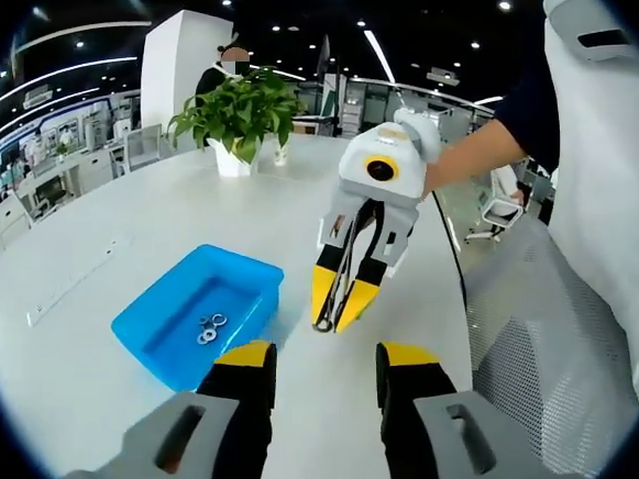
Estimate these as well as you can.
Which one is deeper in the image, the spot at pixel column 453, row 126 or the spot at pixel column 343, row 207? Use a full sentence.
Of the spot at pixel column 343, row 207 and the spot at pixel column 453, row 126, the one farther from the camera is the spot at pixel column 453, row 126.
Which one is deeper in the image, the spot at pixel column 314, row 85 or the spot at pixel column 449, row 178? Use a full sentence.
Of the spot at pixel column 449, row 178 and the spot at pixel column 314, row 85, the one farther from the camera is the spot at pixel column 314, row 85.
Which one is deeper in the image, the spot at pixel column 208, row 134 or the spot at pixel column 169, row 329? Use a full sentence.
Of the spot at pixel column 169, row 329 and the spot at pixel column 208, row 134, the one farther from the camera is the spot at pixel column 208, row 134.
